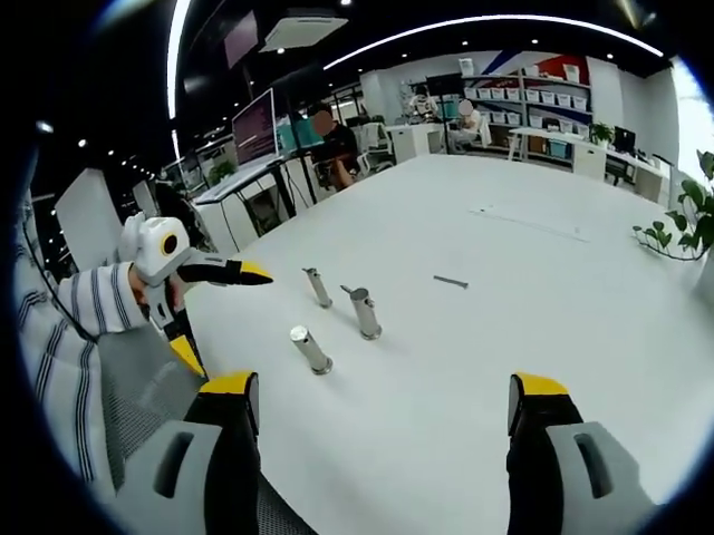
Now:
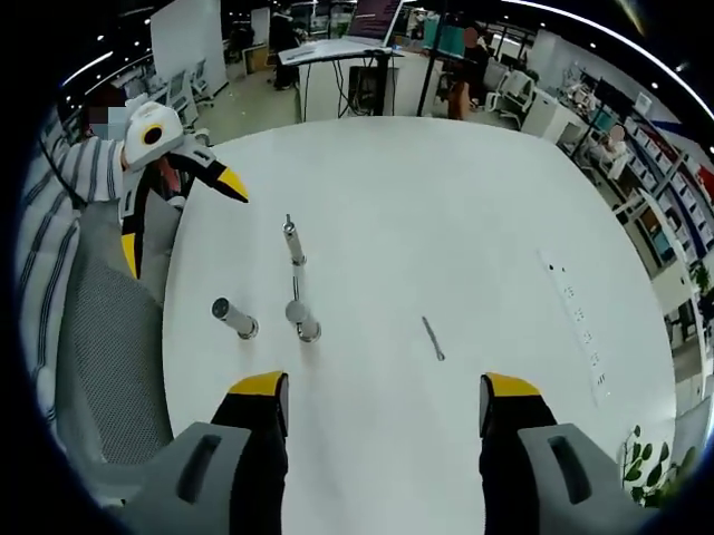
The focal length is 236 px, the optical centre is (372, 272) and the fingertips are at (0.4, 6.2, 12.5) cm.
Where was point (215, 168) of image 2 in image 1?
[233, 265]
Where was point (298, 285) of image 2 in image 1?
[339, 316]
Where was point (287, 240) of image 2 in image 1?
[312, 282]
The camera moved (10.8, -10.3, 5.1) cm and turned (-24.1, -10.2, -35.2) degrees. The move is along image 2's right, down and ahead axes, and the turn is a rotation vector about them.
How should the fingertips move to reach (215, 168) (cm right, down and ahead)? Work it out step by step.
In image 1: (233, 265)
Lens distortion: too large to triangulate
Estimated depth ≈ 20.7 cm
Right of the camera ≈ -17.9 cm
Down from the camera ≈ -11.9 cm
Offset = (right, down, depth) − fingertips = (-17.9, -11.9, 20.7) − (0.4, 6.2, 12.5) = (-18.3, -18.1, 8.2) cm
Would closing now pinch that exact spot? no
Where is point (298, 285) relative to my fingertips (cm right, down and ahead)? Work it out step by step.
In image 1: (339, 316)
Lens distortion: small
With the camera's turn undone = (339, 316) rotated by (24.1, 10.2, 35.2) degrees = (390, 206)
Shift in x = 390 − 298 = 92 px
Pixels from centre = 390 − 372 = 18 px
Depth = (focal length × move right − pixels from centre × move ahead) / shift = (236 × 10.8 − 18 × 5.1) / 92 = (2548.8 − 91.8) / 92 = 2457 / 92 = 26.7 cm
Right of the camera ≈ -8.7 cm
Down from the camera ≈ 1.6 cm
Offset = (right, down, depth) − fingertips = (-8.7, 1.6, 26.7) − (0.4, 6.2, 12.5) = (-9.1, -4.6, 14.2) cm
Would closing now pinch that exact spot? no
